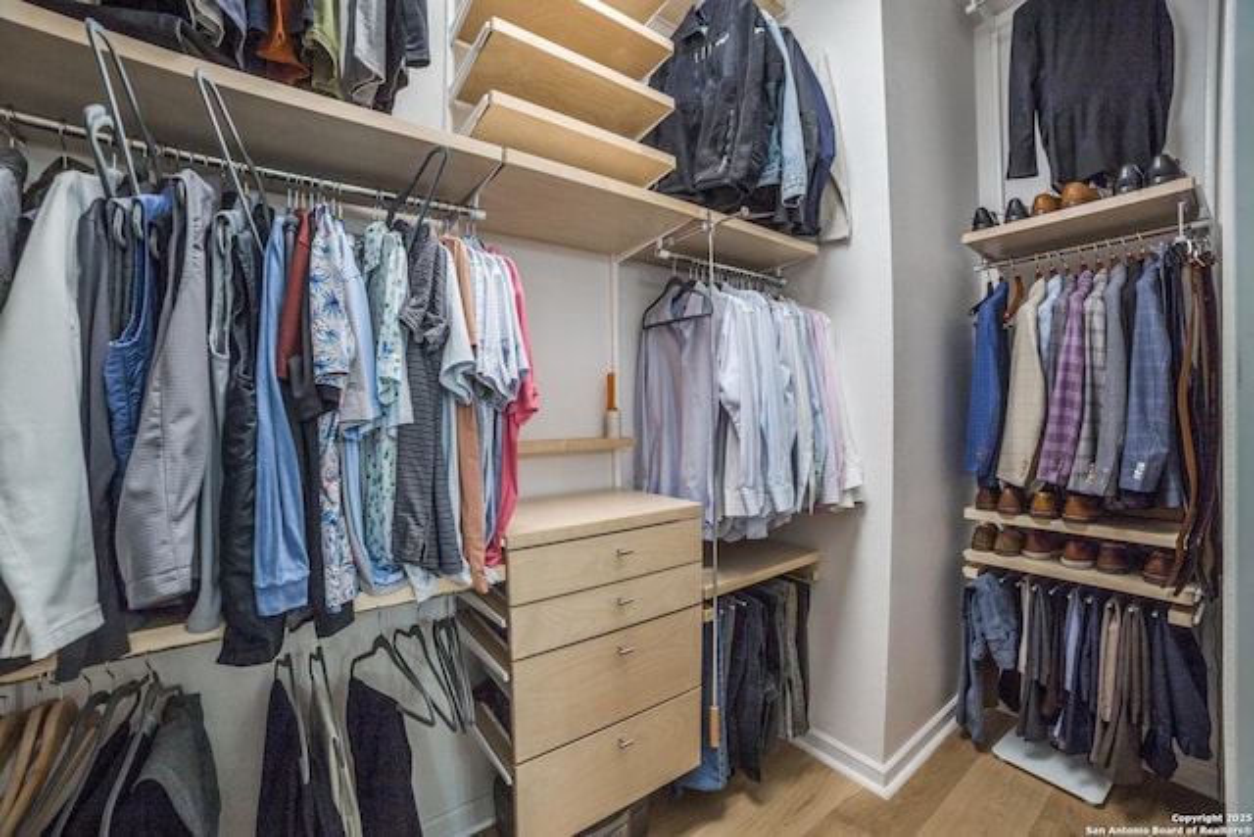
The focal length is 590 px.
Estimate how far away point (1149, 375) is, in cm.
124.3
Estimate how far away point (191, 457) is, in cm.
75.5
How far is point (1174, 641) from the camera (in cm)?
129.2
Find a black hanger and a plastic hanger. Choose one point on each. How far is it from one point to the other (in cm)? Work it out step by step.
Black hanger: at (439, 677), depth ~ 117.9 cm
Plastic hanger: at (406, 675), depth ~ 114.5 cm
Gap across the image ~ 5.7 cm
Depth gap = 117.9 - 114.5 = 3.4 cm
Total distance = sqrt(gap across the image**2 + depth gap**2) = sqrt(5.7**2 + 3.4**2) = 6.6 cm
